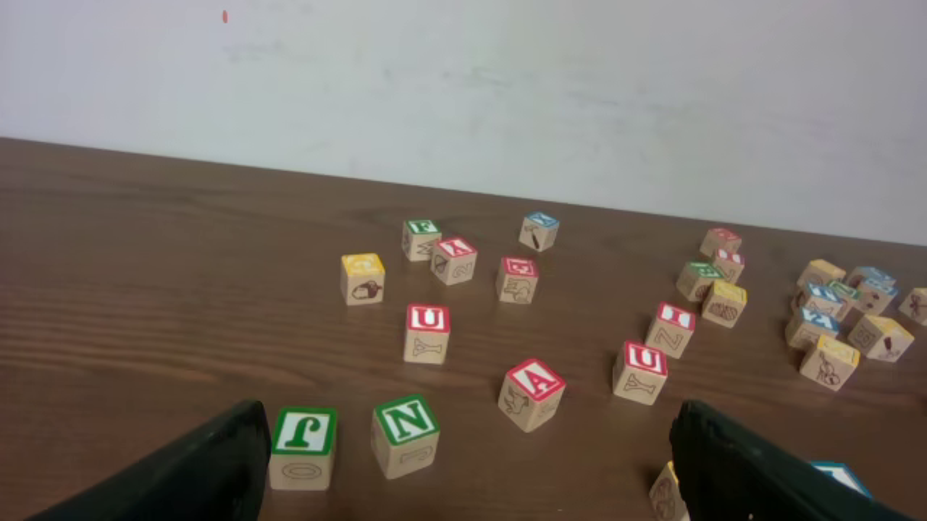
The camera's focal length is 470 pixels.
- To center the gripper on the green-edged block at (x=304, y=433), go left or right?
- left
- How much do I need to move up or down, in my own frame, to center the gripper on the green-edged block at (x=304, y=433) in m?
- 0.11 m down
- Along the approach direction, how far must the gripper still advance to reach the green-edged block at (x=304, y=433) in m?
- 0.11 m
